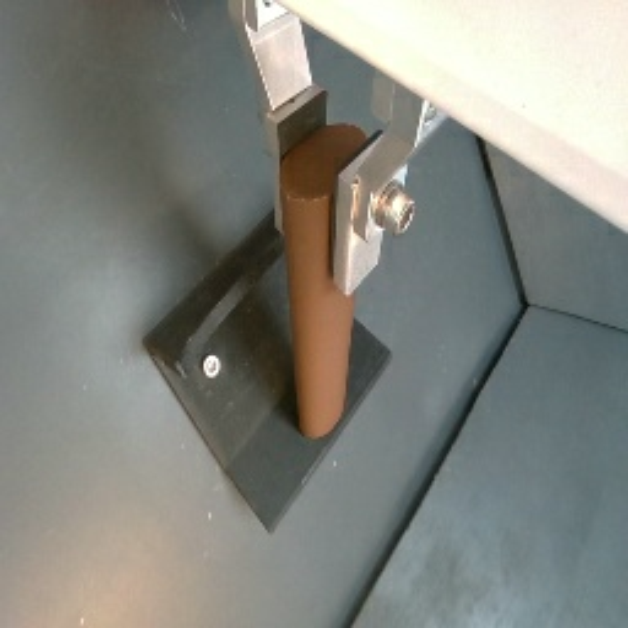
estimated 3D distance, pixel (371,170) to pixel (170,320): 0.137 m
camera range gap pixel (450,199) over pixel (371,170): 0.243 m
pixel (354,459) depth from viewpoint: 0.301 m
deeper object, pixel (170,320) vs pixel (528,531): Pixel (528,531)
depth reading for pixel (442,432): 0.360 m
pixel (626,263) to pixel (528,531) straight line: 0.230 m
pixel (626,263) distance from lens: 0.383 m
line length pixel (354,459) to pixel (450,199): 0.198 m
